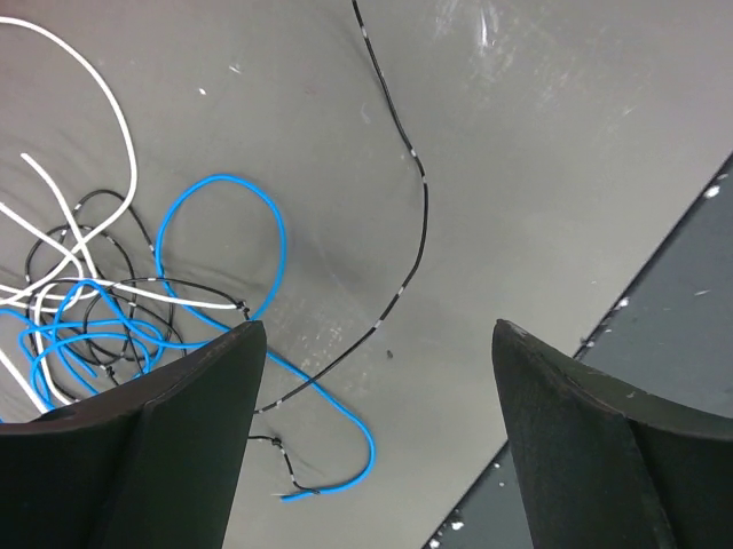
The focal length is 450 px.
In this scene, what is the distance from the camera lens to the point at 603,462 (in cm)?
7.4

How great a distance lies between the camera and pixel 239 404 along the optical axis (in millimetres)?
124

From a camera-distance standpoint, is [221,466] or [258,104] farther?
[258,104]

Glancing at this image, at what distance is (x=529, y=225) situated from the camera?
0.18 m

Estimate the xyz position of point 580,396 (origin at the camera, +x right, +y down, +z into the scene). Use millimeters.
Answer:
(39, 23, 84)

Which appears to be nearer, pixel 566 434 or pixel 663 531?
pixel 663 531

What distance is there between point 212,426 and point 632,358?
17.1cm

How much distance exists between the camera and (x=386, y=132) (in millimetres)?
178

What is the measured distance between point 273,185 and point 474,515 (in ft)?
0.60

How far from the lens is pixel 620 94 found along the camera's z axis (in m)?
0.17

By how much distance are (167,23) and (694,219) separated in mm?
222

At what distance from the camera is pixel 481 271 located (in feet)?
0.62

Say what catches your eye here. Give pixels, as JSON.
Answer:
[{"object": "tangled cables", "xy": [93, 302]}]

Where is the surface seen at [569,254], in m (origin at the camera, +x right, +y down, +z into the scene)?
(0.081, -0.009, 0.183)

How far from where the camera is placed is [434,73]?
171mm

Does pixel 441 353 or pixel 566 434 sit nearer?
pixel 566 434

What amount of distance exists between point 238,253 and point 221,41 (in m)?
0.09

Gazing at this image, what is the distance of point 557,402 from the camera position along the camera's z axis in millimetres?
93
